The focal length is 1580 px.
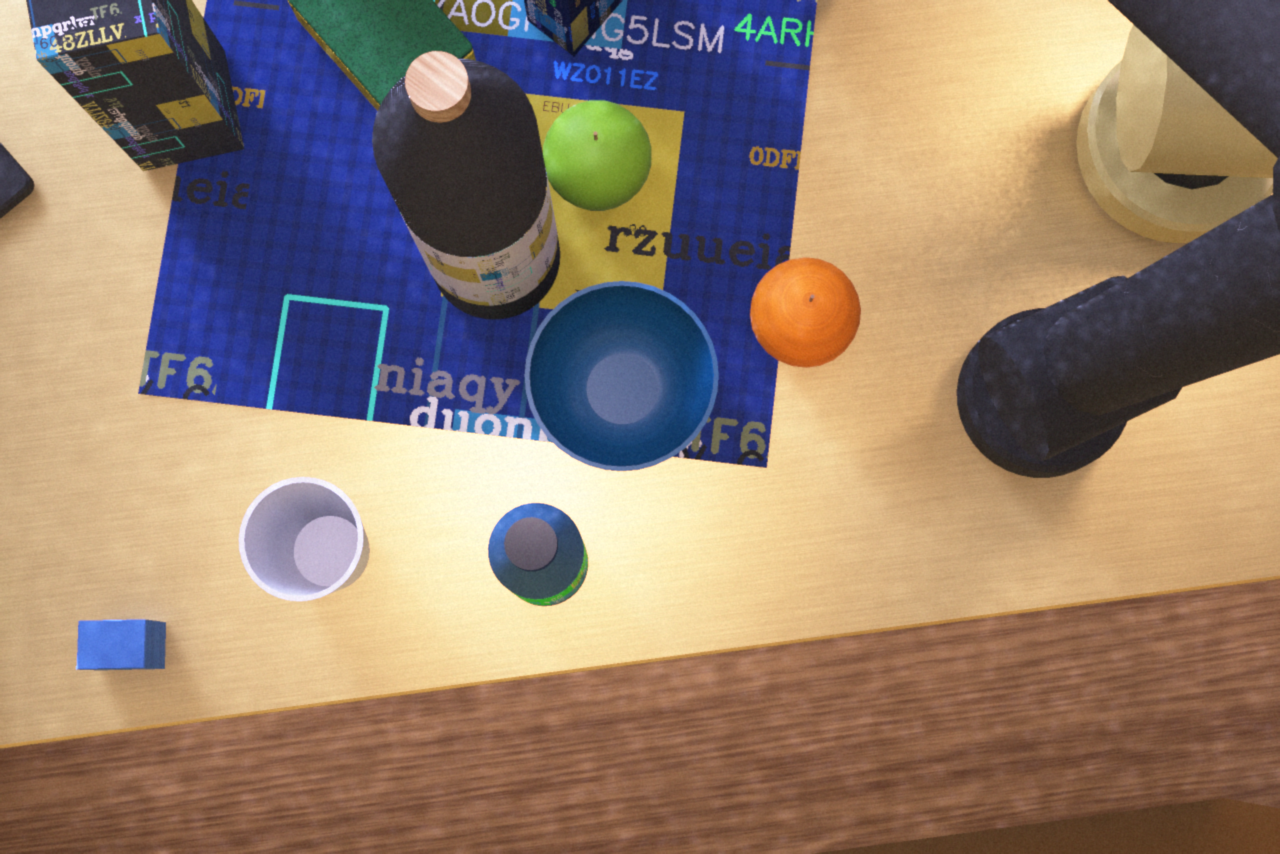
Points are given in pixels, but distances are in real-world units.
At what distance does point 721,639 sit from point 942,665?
0.740 metres

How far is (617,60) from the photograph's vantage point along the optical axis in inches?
42.79

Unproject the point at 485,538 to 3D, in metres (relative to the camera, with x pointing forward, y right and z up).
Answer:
(1.035, -0.101, -0.073)

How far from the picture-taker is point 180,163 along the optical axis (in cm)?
107.5

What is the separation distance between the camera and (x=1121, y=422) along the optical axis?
942mm

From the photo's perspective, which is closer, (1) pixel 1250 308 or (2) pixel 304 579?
(1) pixel 1250 308

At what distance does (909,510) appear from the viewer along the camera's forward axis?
40.86 inches

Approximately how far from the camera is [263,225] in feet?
3.503

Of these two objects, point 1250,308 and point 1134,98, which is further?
point 1134,98

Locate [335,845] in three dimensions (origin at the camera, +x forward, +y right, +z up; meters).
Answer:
(1.670, -0.322, -0.442)

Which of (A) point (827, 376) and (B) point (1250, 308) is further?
(A) point (827, 376)

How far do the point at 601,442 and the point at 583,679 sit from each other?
0.716 m

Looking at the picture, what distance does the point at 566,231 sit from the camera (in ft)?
3.501

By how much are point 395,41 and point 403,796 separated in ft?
2.982

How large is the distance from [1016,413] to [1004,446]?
0.061 m

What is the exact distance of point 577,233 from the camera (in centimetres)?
106.7

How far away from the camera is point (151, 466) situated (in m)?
1.043

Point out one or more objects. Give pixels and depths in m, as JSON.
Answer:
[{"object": "block", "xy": [121, 644], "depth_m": 0.981}, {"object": "bottle", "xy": [470, 183], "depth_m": 0.810}]
